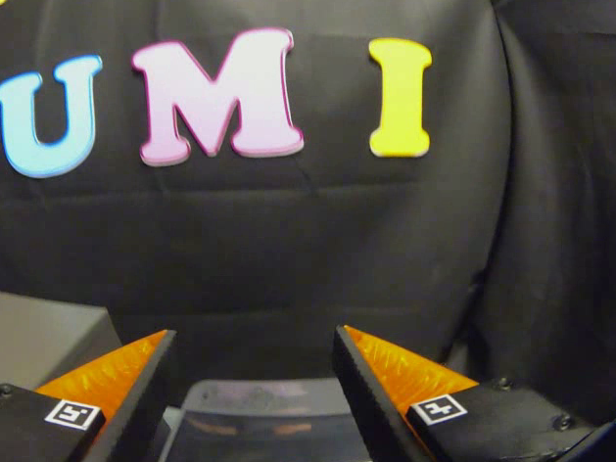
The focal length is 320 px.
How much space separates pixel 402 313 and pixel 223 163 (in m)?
0.67

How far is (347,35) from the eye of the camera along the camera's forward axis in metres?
0.58

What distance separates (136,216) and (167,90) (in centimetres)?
33.9

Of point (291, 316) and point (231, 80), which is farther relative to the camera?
point (291, 316)

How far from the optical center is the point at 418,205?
0.75 metres

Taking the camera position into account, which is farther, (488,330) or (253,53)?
(488,330)

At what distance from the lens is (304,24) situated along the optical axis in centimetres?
56.1

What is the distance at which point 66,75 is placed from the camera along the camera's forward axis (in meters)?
0.50

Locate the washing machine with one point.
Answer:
(263, 457)

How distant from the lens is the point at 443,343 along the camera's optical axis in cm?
96.4

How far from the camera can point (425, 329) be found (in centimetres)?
91.6

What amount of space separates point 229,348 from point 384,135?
75.6cm

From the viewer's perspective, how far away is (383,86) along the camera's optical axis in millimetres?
638

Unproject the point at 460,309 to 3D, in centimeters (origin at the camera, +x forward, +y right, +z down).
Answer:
(91.3, 49.3, 28.8)

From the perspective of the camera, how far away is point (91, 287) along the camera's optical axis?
2.336ft

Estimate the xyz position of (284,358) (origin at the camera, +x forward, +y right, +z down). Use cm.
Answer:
(87.7, -5.6, 43.2)

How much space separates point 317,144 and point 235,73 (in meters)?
0.25
